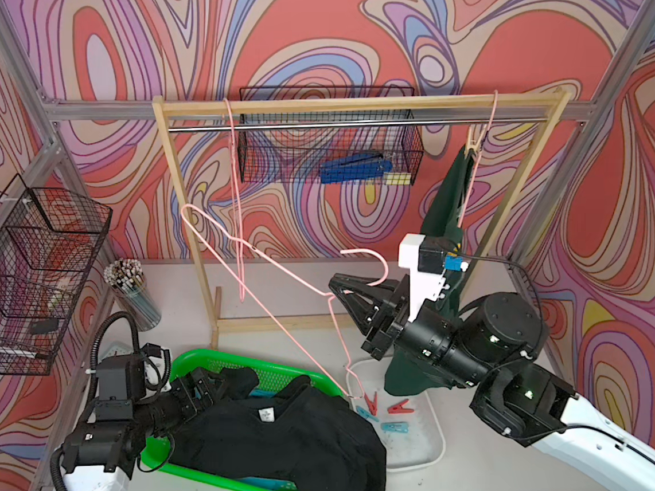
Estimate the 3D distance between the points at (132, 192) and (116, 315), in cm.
60.4
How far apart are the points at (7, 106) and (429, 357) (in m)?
0.909
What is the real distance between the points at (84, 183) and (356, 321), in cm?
87.5
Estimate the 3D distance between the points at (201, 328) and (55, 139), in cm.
53.8
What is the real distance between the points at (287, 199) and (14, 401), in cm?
77.2
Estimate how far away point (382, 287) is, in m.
0.490
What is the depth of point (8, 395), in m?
0.826
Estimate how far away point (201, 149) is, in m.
1.009
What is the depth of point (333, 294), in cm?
52.7
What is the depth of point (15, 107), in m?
0.846
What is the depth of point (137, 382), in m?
0.592
